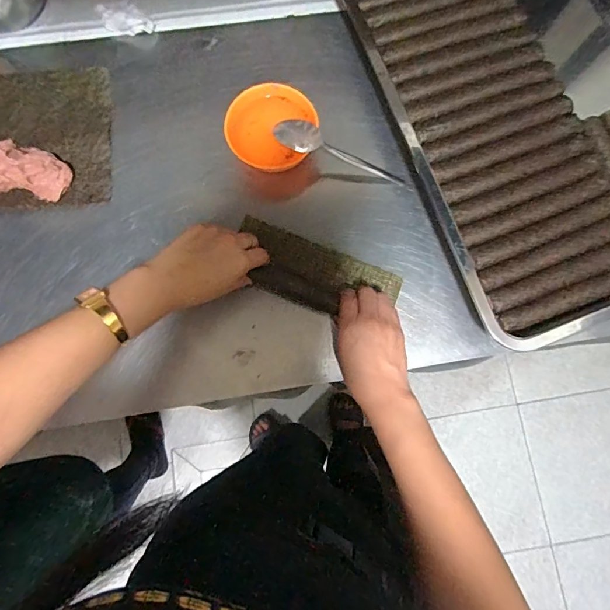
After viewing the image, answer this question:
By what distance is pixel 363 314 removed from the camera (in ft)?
1.36

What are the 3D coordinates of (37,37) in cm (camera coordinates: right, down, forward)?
(-35.2, -35.3, 54.2)

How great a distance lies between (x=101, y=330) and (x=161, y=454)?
1.00m

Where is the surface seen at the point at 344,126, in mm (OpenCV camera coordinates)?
(51, -229, 521)

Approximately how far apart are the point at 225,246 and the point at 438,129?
0.30 m

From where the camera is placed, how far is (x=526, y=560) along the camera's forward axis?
1204mm

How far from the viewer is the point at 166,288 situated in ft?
1.23

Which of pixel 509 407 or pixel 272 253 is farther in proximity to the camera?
pixel 509 407

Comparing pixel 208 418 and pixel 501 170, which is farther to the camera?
pixel 208 418

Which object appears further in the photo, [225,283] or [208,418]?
[208,418]

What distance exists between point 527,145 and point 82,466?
2.761 ft

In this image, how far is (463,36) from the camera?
1.690 ft

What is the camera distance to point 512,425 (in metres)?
1.25

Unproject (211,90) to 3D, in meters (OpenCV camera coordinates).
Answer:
(-0.117, -0.270, 0.513)

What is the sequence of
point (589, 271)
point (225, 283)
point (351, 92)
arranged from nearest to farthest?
1. point (225, 283)
2. point (589, 271)
3. point (351, 92)

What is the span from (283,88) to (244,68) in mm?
82

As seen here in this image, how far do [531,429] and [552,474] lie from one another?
0.436ft

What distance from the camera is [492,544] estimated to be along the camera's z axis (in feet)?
1.06

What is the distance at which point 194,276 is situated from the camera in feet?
1.27

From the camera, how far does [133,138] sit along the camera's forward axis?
1.695ft

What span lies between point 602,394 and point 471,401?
41.4 cm

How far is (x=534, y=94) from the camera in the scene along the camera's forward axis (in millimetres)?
502

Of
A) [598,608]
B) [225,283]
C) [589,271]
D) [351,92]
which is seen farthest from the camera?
[598,608]
